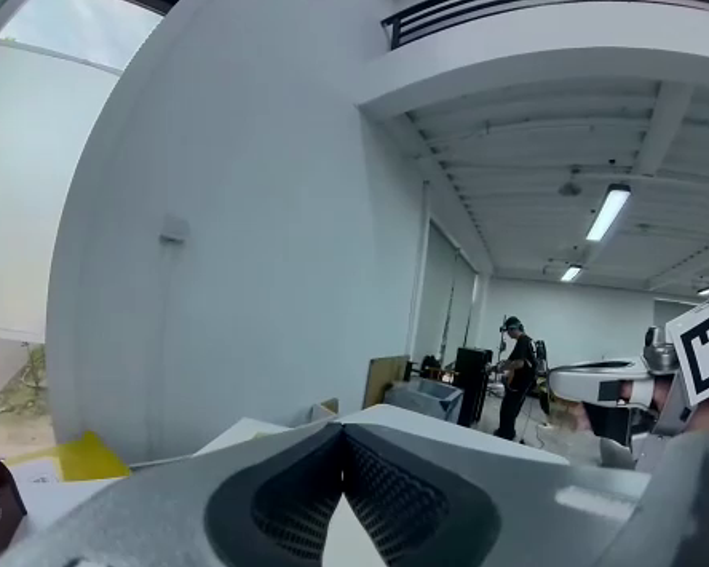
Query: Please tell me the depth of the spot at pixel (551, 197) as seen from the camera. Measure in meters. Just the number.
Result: 2.27
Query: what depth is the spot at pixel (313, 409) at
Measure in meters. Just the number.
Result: 1.22
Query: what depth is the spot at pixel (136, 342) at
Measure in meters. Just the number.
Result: 0.60
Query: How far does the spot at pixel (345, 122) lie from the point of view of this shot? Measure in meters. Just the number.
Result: 1.36
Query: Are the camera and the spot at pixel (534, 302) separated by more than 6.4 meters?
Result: No
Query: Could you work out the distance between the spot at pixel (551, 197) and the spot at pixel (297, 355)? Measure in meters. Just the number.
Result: 3.06
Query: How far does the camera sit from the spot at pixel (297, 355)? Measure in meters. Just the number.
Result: 1.16
